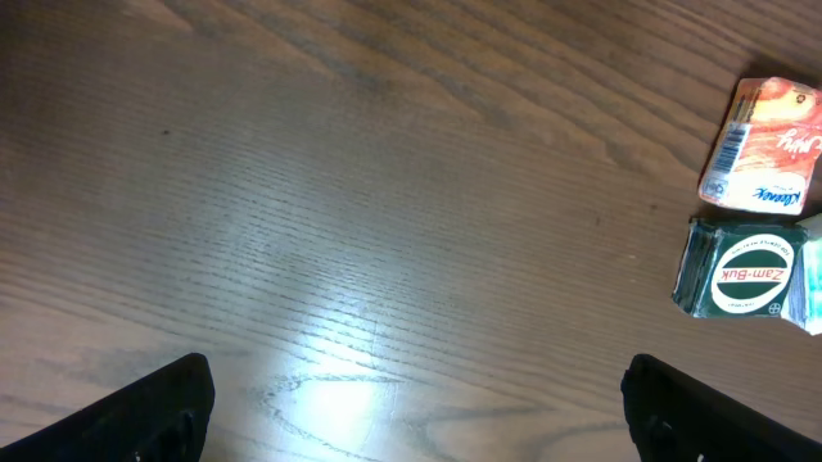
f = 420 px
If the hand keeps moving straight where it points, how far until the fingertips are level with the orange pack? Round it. 16 cm
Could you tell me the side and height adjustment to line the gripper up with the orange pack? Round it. right: 20 cm; up: 2 cm
